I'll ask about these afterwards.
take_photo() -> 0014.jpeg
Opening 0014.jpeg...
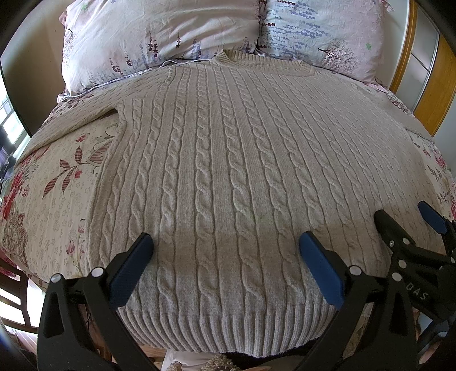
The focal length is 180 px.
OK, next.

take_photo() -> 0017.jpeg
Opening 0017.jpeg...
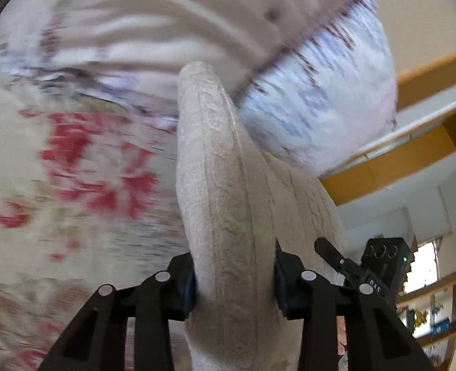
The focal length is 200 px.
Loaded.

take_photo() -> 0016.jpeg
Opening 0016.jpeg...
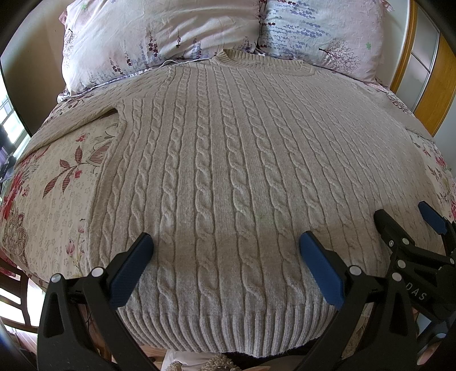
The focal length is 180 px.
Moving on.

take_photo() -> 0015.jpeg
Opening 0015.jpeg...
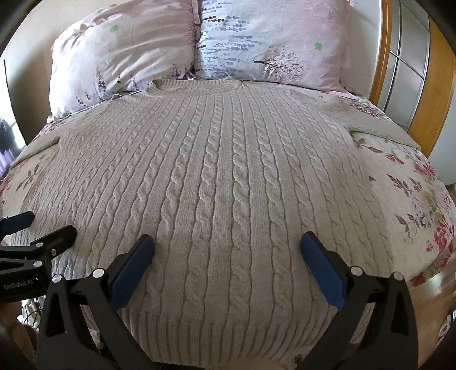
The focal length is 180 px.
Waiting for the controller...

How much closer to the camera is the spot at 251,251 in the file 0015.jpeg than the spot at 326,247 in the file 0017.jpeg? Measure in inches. 3.3 inches
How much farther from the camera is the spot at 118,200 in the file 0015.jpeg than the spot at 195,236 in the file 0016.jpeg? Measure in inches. 0.8 inches
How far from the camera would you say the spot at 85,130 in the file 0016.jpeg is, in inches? 7.6 inches
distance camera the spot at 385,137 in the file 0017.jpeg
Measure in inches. 24.2 inches
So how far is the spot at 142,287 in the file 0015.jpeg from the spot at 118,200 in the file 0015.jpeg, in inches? 3.2 inches
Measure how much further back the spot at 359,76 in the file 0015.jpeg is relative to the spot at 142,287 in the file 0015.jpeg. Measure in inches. 12.4 inches
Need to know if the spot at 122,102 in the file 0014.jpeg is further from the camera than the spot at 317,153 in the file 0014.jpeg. yes
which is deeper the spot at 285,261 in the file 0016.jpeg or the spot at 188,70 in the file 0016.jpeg the spot at 188,70 in the file 0016.jpeg
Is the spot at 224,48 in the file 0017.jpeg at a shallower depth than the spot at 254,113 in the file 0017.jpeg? yes
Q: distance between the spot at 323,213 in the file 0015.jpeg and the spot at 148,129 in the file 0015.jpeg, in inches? 9.3 inches
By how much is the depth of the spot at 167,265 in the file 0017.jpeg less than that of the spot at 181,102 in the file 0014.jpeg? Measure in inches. 2.0 inches
